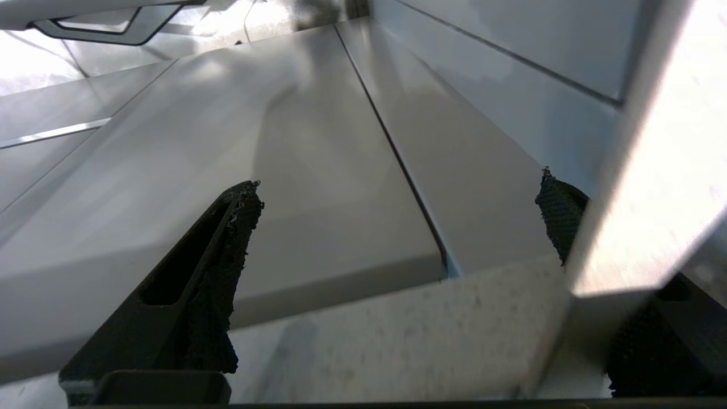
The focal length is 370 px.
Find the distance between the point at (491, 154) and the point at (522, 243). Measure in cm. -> 7.8 cm
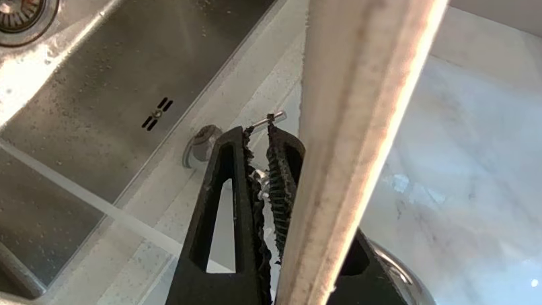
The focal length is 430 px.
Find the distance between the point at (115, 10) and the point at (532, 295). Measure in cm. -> 64.1 cm
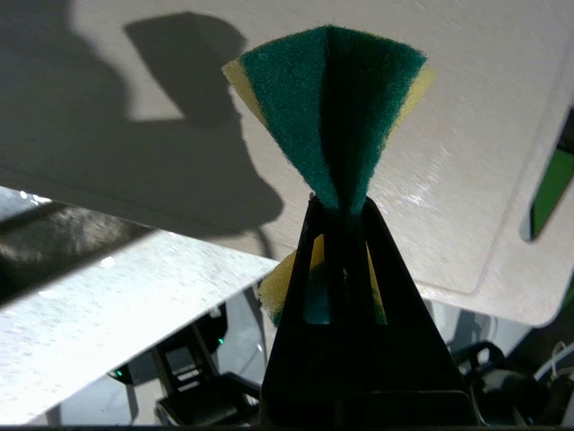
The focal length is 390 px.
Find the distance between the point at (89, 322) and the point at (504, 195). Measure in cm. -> 33.6 cm
